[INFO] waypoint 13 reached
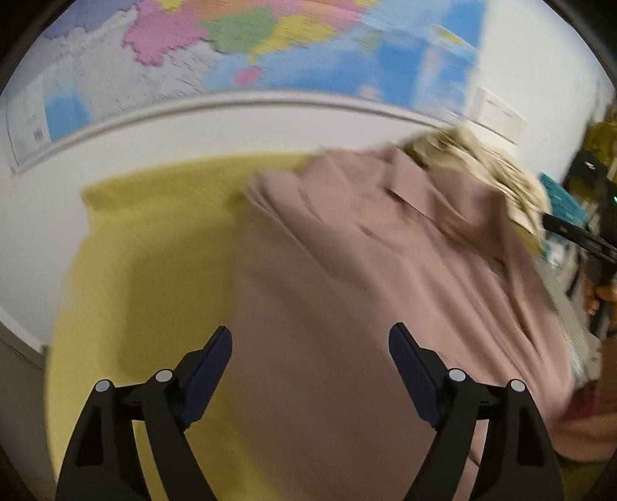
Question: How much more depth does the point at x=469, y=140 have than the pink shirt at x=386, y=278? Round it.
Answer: approximately 0.06 m

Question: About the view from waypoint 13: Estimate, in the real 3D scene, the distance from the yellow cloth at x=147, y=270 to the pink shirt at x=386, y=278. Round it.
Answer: approximately 0.29 m

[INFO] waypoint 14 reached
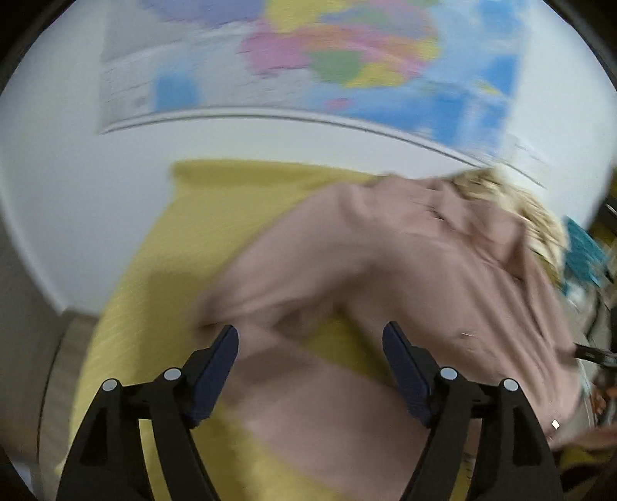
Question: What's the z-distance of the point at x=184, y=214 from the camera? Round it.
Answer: approximately 0.36 m

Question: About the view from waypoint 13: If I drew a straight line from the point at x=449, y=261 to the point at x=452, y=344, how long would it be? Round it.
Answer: approximately 0.12 m

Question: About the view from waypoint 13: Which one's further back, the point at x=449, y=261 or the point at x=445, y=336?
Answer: the point at x=449, y=261

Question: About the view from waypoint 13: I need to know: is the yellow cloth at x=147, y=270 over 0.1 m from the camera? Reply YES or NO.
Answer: YES

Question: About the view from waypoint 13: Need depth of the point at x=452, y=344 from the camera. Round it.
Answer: approximately 0.21 m

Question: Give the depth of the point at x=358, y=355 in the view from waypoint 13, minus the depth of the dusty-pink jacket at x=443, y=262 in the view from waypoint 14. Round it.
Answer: -0.12 m

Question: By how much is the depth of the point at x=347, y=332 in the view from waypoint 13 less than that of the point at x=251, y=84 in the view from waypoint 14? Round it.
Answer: 0.14 m

